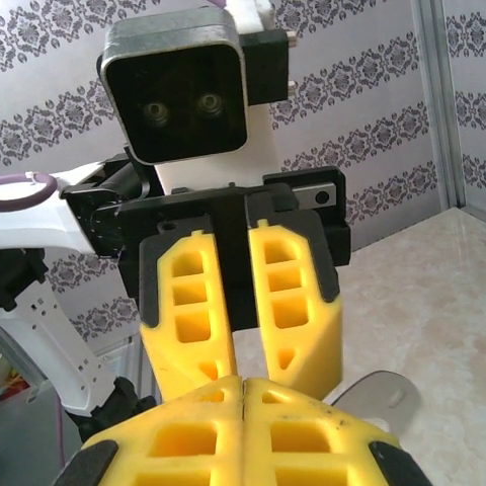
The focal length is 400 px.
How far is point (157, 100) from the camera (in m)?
0.127
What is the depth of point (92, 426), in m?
0.529
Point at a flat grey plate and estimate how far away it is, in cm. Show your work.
Location: (382, 395)
Edges: (353, 383), (415, 413)
Apparent size = √((415 − 353)² + (413 − 383)²) = 69 px
Actual size ≈ 9.3 cm
Depth = focal length × actual size / apparent size = 400 × 9.3 / 69 = 53.9 cm
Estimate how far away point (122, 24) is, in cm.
12.3
